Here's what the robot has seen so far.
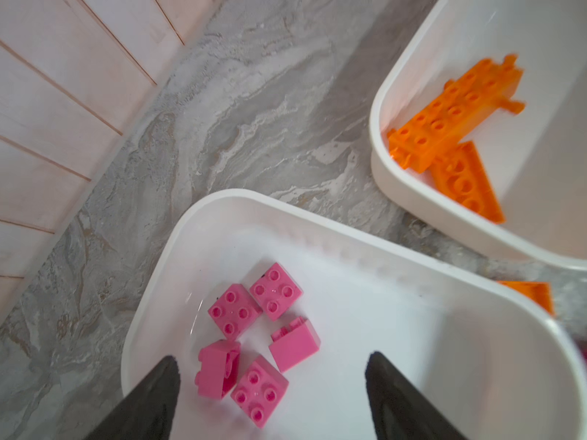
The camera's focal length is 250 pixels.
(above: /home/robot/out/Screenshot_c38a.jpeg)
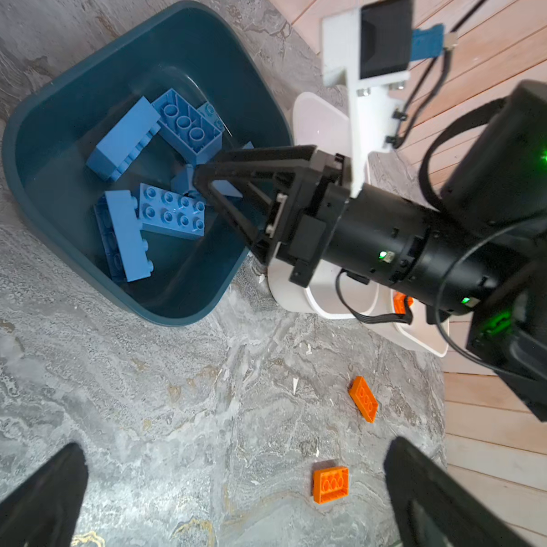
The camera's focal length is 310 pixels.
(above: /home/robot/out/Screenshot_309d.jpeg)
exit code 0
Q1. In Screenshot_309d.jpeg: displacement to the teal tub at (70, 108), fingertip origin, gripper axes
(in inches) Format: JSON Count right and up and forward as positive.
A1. {"right_in": -4.2, "up_in": 3.7, "forward_in": 6.9}

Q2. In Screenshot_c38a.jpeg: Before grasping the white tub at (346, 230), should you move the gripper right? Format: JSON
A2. {"estimate": true}

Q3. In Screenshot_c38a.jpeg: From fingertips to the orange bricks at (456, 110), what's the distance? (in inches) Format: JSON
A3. {"estimate_in": 8.4}

